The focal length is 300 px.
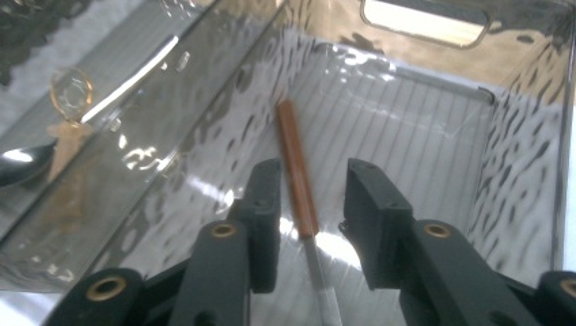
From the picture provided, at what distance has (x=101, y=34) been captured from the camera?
27.4cm

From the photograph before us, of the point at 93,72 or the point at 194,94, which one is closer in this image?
the point at 194,94

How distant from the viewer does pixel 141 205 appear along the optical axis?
4.85 inches

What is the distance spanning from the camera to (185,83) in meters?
0.179

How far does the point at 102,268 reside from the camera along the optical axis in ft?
0.375

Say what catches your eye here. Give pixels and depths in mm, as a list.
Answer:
- wooden-handled utensil (296, 169): 195 mm

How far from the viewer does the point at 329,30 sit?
0.828 feet

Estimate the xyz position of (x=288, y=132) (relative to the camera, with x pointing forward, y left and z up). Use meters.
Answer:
(0.206, -0.001, 0.021)

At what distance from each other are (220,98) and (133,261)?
8.6cm

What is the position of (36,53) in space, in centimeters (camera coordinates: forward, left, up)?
(23.2, 19.9, 8.7)

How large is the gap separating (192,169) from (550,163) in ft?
0.533

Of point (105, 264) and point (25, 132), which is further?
point (25, 132)

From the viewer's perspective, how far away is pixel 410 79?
0.239 metres

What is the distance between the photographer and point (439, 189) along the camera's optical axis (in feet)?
0.647

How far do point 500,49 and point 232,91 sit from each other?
0.608ft

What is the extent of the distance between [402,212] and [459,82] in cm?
20.8

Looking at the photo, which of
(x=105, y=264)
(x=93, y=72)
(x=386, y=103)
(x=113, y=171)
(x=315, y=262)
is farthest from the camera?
(x=93, y=72)

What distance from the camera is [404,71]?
0.243m
